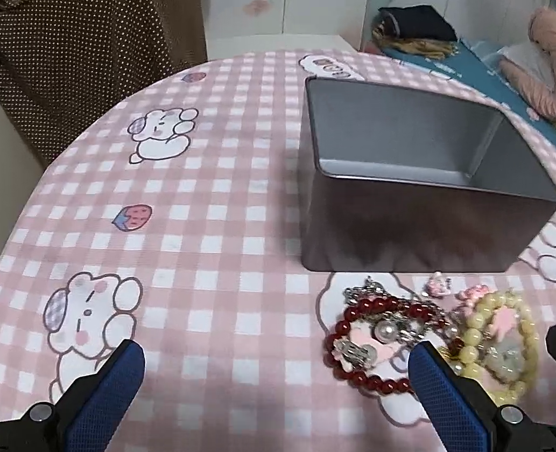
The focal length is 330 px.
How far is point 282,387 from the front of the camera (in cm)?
13.7

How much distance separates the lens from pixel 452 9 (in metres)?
1.20

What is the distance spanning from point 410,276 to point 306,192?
0.08 m

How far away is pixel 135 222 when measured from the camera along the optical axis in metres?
0.20

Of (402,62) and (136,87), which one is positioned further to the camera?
(136,87)

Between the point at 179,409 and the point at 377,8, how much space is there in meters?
1.59

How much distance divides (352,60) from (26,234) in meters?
0.39

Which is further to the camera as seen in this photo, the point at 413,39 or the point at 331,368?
the point at 413,39

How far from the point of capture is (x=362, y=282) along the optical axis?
0.17 metres

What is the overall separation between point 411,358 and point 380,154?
162 mm

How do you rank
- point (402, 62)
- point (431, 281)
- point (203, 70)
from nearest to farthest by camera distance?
point (431, 281), point (203, 70), point (402, 62)

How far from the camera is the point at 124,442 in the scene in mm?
114

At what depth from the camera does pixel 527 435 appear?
49 millimetres

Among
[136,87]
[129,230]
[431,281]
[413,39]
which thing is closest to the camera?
[431,281]

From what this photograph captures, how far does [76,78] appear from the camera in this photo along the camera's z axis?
24.23 inches

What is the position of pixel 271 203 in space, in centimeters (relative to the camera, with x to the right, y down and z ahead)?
(-0.4, -1.4, 20.9)

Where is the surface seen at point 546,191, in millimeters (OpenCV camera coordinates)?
(155, -23, 144)

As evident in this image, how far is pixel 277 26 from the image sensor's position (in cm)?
128.2

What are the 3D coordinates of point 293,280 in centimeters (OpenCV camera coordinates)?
(0.8, 2.9, 17.3)

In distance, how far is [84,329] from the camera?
0.485 ft

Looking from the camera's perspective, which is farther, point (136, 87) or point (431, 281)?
point (136, 87)

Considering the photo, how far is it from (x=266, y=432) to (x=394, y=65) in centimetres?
41.6

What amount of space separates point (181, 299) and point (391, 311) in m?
0.11
